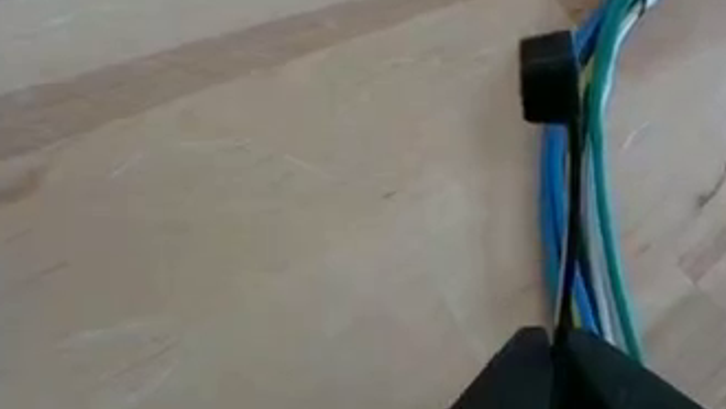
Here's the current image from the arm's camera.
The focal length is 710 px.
what depth is point x=23, y=262 at
Use cm. Reply in plain English.
Answer:
The camera is separated from point x=23, y=262 by 13.1 cm.
For this image, is the camera closer to point x=62, y=335 or not, when compared with point x=381, y=166?
Answer:
yep
Say the depth of point x=441, y=383. Use cm. Reply in plain English.
Answer:
Seen from the camera, point x=441, y=383 lies at a depth of 13.4 cm.
how far point x=436, y=209 from point x=62, y=335
Use cm. Reply in plain English.
Answer:
The Euclidean distance from point x=436, y=209 to point x=62, y=335 measures 7.5 cm.
distance from camera to point x=460, y=214 in cm? Reply in plain English.
Answer:
The camera's distance to point x=460, y=214 comes out to 15.5 cm.
What's the depth of point x=183, y=146 in this frame in cm? Reply in plain English.
Answer:
The camera depth at point x=183, y=146 is 14.9 cm.
